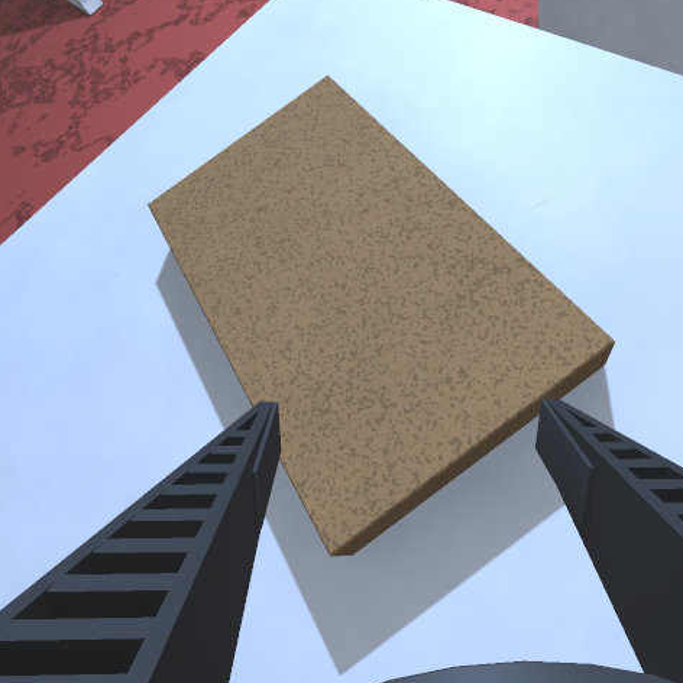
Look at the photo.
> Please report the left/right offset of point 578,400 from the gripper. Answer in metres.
right by 0.078 metres
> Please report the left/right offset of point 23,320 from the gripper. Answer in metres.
left by 0.229 metres
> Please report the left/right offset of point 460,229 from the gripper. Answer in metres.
right by 0.033 metres
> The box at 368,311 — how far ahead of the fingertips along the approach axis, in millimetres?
98 millimetres
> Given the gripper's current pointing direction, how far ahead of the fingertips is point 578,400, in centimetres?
7.3 centimetres
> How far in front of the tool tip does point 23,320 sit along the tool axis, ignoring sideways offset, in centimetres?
19.6 centimetres
